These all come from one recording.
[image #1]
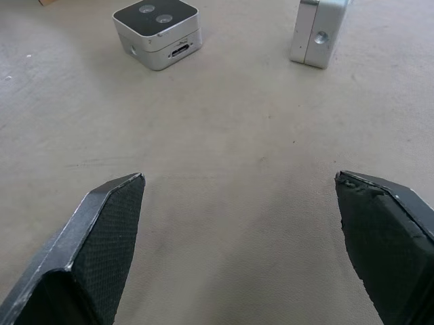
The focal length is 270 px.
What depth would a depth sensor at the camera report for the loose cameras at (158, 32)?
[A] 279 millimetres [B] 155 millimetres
B

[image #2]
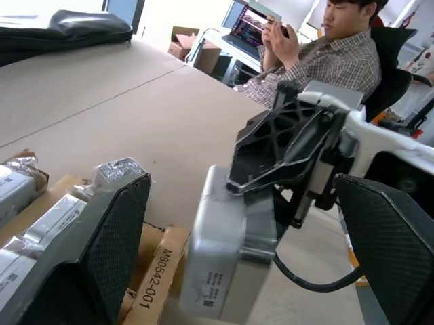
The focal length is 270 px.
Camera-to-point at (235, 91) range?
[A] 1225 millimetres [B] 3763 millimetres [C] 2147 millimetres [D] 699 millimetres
D

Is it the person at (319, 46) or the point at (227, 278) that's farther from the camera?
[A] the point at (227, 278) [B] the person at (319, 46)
B

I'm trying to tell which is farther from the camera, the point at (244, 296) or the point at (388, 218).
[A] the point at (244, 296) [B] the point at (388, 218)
A

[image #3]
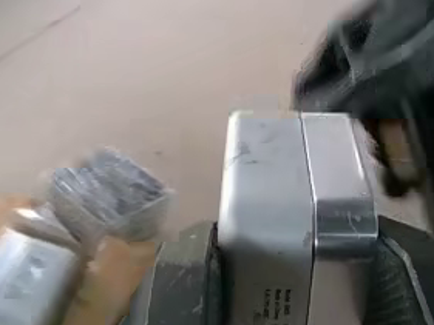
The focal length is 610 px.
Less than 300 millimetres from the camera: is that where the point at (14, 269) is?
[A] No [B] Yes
B

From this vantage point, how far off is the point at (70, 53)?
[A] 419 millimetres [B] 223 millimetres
A

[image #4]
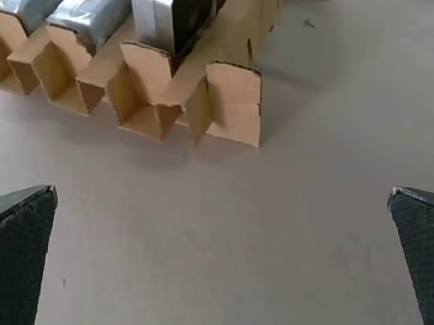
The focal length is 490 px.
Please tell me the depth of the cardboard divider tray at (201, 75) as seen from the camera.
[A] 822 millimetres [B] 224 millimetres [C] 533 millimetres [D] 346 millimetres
B

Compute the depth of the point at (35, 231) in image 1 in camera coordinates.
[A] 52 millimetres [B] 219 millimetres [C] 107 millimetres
C

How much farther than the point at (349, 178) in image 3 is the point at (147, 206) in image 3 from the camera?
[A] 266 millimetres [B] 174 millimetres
B

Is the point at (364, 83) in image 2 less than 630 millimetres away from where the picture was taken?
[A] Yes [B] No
B

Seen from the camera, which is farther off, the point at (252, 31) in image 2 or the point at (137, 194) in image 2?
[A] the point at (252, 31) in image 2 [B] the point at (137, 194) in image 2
A

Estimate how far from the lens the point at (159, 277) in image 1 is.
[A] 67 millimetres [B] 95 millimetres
B

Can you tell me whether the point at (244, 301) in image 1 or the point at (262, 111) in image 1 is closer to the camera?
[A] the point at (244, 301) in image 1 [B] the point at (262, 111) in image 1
A

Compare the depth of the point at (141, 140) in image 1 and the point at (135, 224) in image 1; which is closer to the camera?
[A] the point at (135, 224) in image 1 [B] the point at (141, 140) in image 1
A

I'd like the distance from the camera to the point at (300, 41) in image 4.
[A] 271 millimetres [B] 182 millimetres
A

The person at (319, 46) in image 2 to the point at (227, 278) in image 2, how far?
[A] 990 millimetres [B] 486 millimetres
A

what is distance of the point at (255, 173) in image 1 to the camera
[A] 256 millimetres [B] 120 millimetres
B

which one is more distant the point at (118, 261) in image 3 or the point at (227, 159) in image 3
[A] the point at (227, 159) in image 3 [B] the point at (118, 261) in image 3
B

